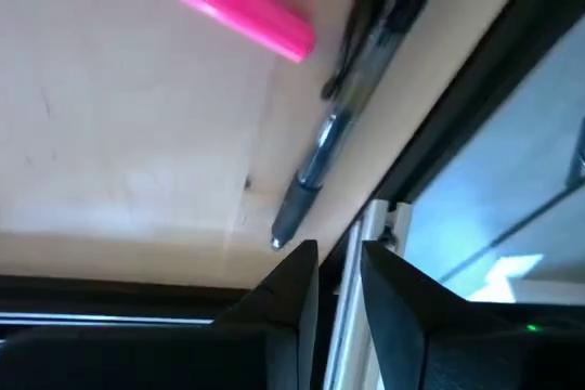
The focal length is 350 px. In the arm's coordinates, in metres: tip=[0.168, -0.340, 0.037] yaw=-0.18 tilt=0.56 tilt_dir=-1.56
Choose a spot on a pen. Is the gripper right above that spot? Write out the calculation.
Pen: at (310, 178)
Spot straight below the gripper: (329, 181)
Gap right in the image ≈ -0.007 m
Gap up in the image ≈ 0.004 m
Image right, in the arm's axes = (cos(yaw), sin(yaw)) = (cos(-0.18), sin(-0.18)) = (0.984, -0.179)
Image up, in the arm's axes = (-sin(yaw), cos(yaw)) = (0.179, 0.984)
Move = gap right · image right + gap up · image up = -0.007 · (0.984, -0.179) + 0.004 · (0.179, 0.984) = (-0.006, 0.005) m
Target = tip + move = (0.168, -0.340) + (-0.006, 0.005) = (0.162, -0.335) m
Distance to move = √((-0.006)² + 0.005²) = 0.008 m
Lined up (within 0.02 m)? 0.008 < 0.02, so yes
